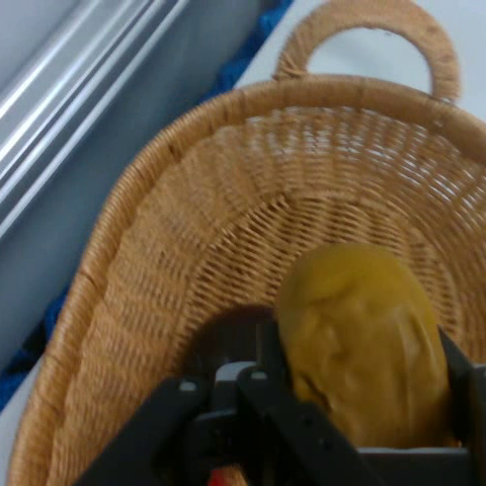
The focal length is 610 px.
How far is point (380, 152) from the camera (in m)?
0.40
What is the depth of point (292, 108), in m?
0.40
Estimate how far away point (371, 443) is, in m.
0.14
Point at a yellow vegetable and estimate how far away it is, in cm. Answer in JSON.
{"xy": [359, 333], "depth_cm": 14.4}
